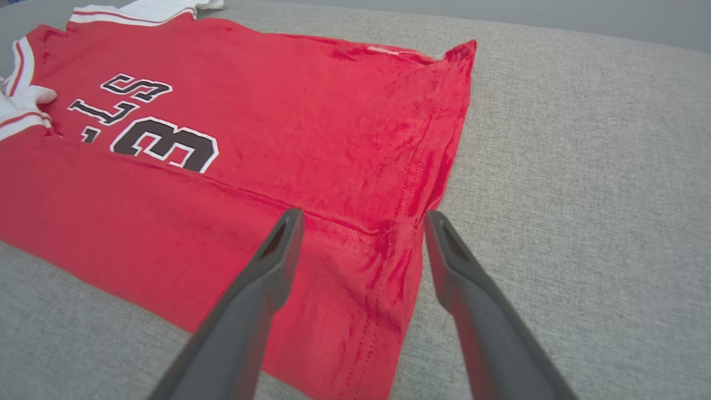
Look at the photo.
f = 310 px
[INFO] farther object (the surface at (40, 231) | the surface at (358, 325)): the surface at (40, 231)
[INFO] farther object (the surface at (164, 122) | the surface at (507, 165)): the surface at (164, 122)
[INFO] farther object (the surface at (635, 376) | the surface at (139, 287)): the surface at (139, 287)
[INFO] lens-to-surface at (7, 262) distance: 18.5 cm
